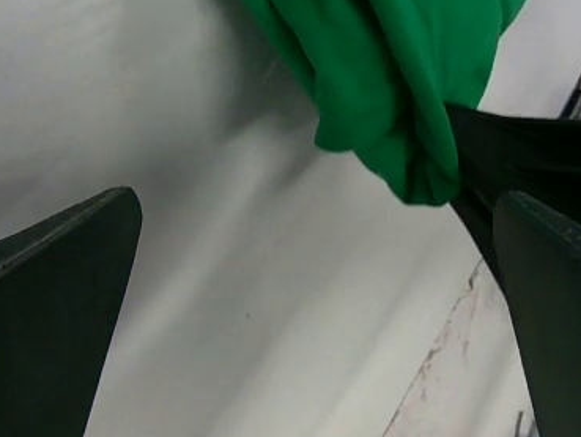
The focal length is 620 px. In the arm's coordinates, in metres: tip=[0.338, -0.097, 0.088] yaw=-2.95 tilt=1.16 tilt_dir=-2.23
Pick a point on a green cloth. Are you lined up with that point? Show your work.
Green cloth: pixel (395, 22)
Where the gripper would land if lowered straight down: (133, 163)
Offset right in the picture ≈ 0.053 m
Offset up in the picture ≈ 0.041 m
Picture right, in the arm's axes = (cos(yaw), sin(yaw)) = (cos(-2.95), sin(-2.95)) = (-0.982, -0.190)
Picture up, in the arm's axes = (-sin(yaw), cos(yaw)) = (0.190, -0.982)
Move = offset right × picture right + offset up × picture up = 0.053 × (-0.982, -0.190) + 0.041 × (0.190, -0.982) = (-0.044, -0.050) m
Goal = tip + move = (0.338, -0.097) + (-0.044, -0.050) = (0.294, -0.147) m
Distance to move = √((-0.044)² + (-0.050)²) = 0.067 m
Lined up (within 0.02 m)? 0.067 ≥ 0.02, so no
